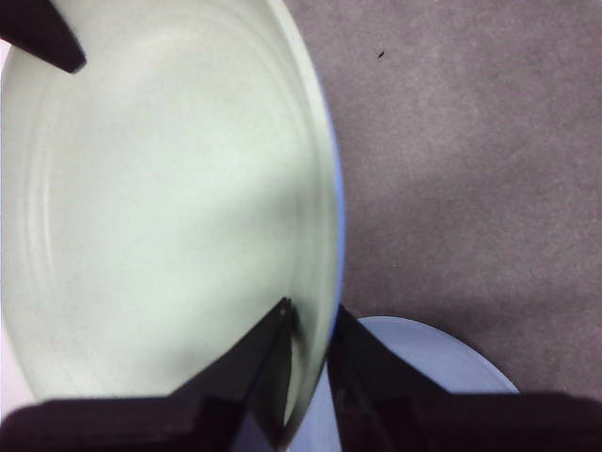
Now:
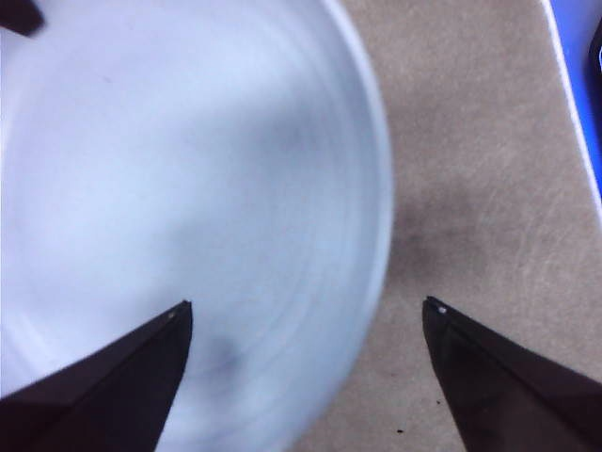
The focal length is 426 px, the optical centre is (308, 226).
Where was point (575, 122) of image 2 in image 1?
out of view
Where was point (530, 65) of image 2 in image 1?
out of view
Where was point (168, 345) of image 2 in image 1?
on the gripper
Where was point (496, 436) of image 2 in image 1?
on the gripper
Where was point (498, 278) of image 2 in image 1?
out of view
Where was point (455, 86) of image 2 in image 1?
[573, 238]
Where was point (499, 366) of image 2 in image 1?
on the gripper
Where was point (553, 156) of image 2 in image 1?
out of view
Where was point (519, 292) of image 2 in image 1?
out of view
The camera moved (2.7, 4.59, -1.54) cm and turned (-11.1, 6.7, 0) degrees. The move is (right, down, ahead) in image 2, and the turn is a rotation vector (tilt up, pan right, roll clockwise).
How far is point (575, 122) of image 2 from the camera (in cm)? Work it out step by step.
In image 1: out of view, so can't triangulate
Depth by eye ≈ 23.4 cm
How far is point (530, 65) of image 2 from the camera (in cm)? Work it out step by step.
In image 1: out of view, so can't triangulate
Depth by eye ≈ 24.1 cm
